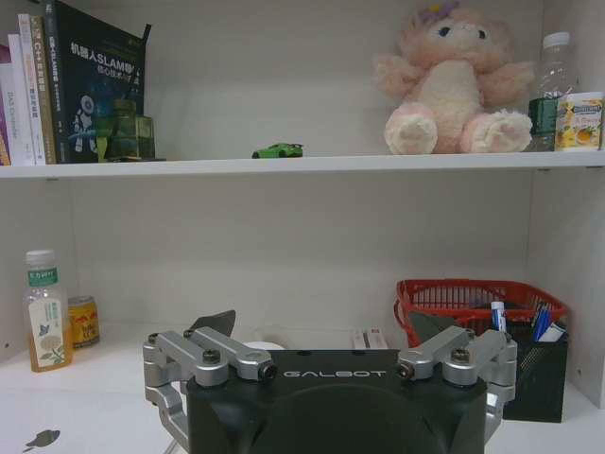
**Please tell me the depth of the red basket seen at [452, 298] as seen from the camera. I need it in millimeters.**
Roughly 729 mm from the viewpoint.

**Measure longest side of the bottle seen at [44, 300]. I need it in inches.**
Maybe 8.0 in.

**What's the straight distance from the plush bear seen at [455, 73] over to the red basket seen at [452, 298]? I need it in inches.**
About 16.2 in.

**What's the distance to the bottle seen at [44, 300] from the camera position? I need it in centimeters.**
Close to 61.7 cm.

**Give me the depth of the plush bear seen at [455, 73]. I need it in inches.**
About 22.6 in.

